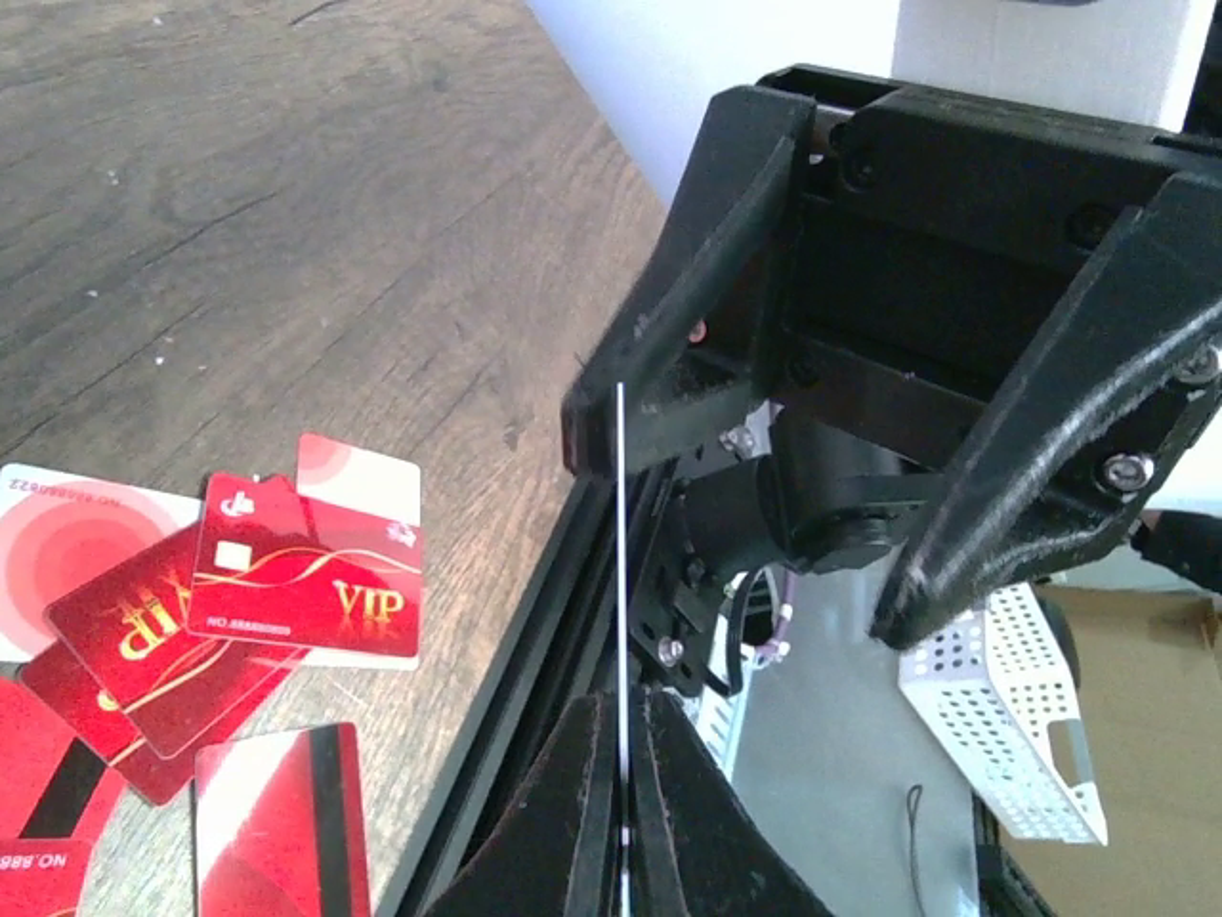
[request] Okay, and how long is the red card @ 298,572 in m? Reply in plain English.
[reply] Along its longest axis, the red card @ 298,572 measures 0.083 m.
[request] What's the grasp width for the red card @ 298,572 in m? Reply in plain English.
[reply] The red card @ 298,572 is roughly 0.052 m across.
[request] camera to the red card @ 298,572 distance pls
I need it in m. Reply in plain English.
[reply] From where the picture was taken, the red card @ 298,572 is about 0.262 m away.
